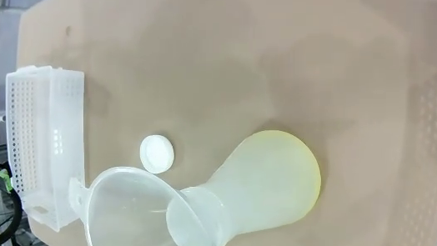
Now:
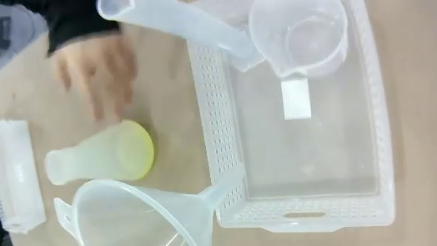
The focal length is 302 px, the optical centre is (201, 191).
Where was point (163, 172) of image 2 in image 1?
[315, 222]
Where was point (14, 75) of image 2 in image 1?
[75, 4]
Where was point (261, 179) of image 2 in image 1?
out of view
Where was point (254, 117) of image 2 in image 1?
out of view
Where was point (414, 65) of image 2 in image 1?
out of view
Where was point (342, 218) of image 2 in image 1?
out of view
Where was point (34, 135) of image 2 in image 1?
[91, 96]
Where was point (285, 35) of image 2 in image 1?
out of view
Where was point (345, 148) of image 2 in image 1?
out of view
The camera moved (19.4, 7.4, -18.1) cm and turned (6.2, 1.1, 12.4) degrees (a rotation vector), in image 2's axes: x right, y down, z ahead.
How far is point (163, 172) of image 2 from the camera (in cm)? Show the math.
Match in image 1: (315, 222)
Lens distortion: too large to triangulate
Estimated depth ~ 50.2 cm
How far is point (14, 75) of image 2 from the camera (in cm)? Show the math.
Match in image 1: (75, 4)
Lens distortion: too large to triangulate
Estimated depth ~ 65.8 cm
